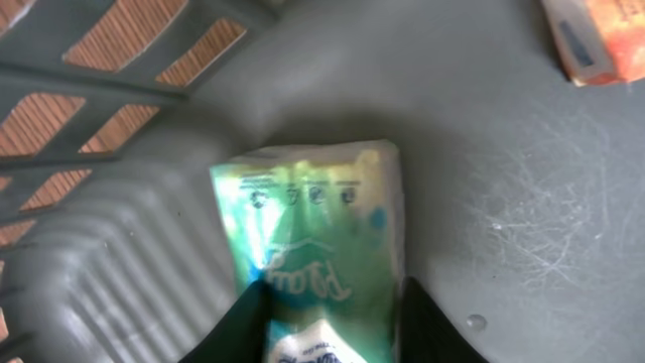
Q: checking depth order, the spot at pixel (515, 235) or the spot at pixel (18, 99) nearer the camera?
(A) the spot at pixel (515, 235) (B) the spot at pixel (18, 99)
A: B
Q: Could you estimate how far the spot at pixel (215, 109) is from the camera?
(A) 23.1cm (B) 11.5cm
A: B
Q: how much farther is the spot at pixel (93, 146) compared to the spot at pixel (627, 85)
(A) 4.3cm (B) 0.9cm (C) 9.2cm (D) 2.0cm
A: D
